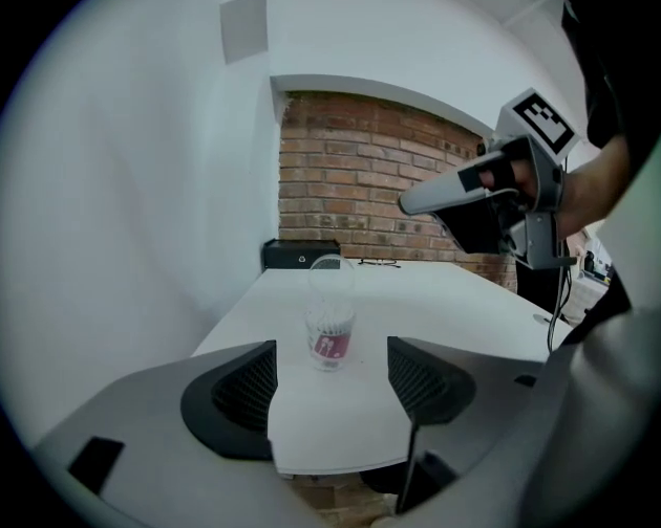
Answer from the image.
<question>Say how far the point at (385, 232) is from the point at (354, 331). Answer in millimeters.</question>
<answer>approximately 494mm</answer>
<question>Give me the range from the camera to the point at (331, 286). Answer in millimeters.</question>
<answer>approximately 393mm</answer>
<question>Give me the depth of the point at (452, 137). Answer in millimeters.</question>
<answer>approximately 512mm</answer>
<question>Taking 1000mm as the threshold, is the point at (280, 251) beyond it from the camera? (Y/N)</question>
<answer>N</answer>
